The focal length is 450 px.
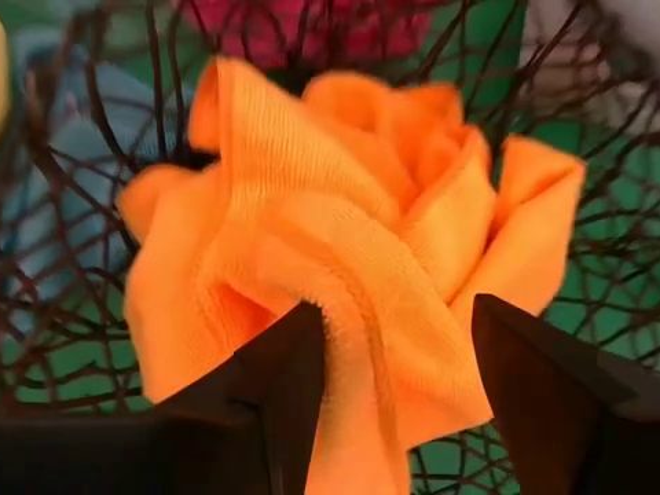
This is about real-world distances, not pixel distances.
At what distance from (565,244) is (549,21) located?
0.115 metres

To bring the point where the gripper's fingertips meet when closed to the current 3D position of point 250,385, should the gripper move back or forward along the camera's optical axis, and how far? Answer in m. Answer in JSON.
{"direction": "back", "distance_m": 0.044}

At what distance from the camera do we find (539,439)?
2.91 inches

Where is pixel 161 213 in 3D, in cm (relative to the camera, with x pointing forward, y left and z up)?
(17.5, 6.4, 1.3)

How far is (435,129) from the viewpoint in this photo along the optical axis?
0.773ft

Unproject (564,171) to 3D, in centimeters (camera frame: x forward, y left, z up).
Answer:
(19.2, -10.4, 3.4)

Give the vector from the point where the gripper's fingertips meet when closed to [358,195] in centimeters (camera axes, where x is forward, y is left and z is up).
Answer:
(7.4, 0.5, 3.9)

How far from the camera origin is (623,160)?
230 mm

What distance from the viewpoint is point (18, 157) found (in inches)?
6.34

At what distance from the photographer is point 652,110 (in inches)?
8.19

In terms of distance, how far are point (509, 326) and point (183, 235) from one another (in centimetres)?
12.4

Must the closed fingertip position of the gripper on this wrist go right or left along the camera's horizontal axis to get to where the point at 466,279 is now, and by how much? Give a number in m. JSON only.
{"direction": "right", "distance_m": 0.037}

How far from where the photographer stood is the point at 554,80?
0.765ft

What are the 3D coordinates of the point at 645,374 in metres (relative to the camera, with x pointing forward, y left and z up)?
(0.064, -0.047, -0.019)

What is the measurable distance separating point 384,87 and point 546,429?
203 millimetres

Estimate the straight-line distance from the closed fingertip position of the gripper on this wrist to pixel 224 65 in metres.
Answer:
0.128

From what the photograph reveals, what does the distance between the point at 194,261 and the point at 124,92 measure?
132mm

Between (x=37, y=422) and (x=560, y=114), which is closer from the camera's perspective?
(x=37, y=422)

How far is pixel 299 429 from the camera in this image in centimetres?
7.8

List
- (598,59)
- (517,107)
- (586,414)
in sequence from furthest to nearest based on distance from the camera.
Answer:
1. (517,107)
2. (598,59)
3. (586,414)

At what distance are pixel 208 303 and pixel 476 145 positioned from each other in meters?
0.131

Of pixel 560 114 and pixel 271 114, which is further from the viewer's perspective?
pixel 560 114

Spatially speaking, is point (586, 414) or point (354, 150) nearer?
point (586, 414)

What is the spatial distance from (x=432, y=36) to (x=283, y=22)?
82 millimetres

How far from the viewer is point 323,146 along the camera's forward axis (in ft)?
0.602

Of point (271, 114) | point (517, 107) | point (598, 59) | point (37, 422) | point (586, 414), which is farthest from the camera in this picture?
point (517, 107)

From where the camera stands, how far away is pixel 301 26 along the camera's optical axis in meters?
0.227
